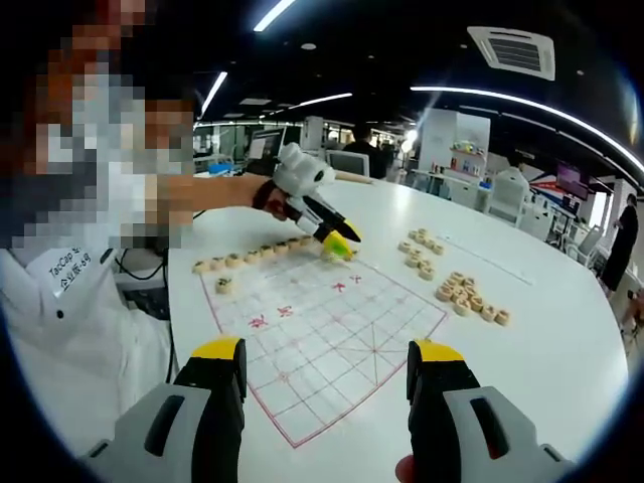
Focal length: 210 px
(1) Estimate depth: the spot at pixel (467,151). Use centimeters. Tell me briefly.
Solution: That's 300.3cm.
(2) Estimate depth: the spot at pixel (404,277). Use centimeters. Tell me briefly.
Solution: That's 33.0cm.
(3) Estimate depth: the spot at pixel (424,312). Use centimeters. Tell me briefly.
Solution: That's 25.4cm.
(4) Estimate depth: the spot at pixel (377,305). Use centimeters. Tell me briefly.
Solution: That's 26.6cm.
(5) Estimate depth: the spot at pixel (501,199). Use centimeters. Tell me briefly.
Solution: That's 179.2cm.
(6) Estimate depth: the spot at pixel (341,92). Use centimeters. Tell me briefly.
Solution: That's 423.9cm.
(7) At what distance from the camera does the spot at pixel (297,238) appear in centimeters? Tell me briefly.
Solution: Depth: 40.7cm.
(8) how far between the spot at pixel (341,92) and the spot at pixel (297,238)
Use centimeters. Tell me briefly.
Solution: My estimate is 533.2cm.
